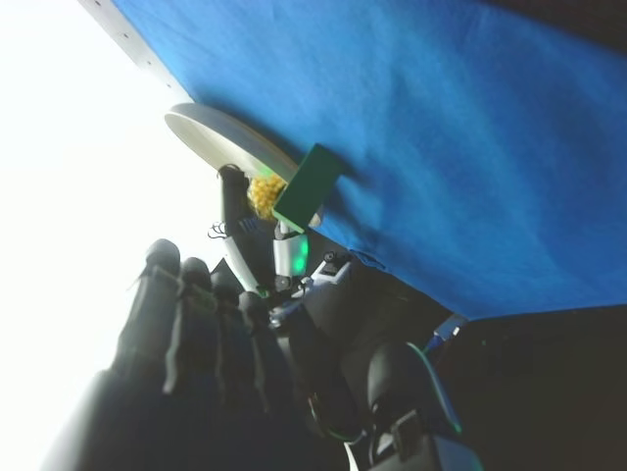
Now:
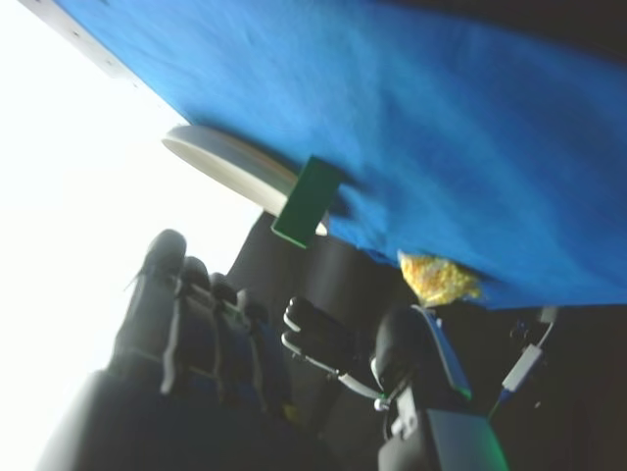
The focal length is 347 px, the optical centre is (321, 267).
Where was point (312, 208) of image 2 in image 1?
[311, 194]
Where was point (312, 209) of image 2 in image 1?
[311, 195]
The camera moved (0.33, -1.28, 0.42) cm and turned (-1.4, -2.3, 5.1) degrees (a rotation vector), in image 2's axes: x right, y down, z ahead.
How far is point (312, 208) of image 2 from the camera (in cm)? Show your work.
In image 1: (311, 194)
Lens distortion: small
Without the rotation = (311, 194) rotated by (1.4, 2.3, -5.1) degrees = (318, 186)
Parallax in y = 186 - 208 = -22 px
Pixels from centre = 186 - 267 = -81 px
Depth = (focal length * move down - pixels from centre * move ahead) / parallax = (347 * (-1.28) - (-81) * 0.42) / (-22) = (-444.16 - (-34.02)) / (-22) = -410.14 / (-22) = 18.6 cm
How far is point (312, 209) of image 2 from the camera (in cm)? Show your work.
In image 1: (311, 195)
Lens distortion: small
Without the rotation = (311, 195) rotated by (1.4, 2.3, -5.1) degrees = (318, 187)
Parallax in y = 187 - 209 = -22 px
Pixels from centre = 187 - 267 = -80 px
Depth = (focal length * move down - pixels from centre * move ahead) / parallax = (347 * (-1.28) - (-80) * 0.42) / (-22) = (-444.16 - (-33.6)) / (-22) = -410.56 / (-22) = 18.7 cm
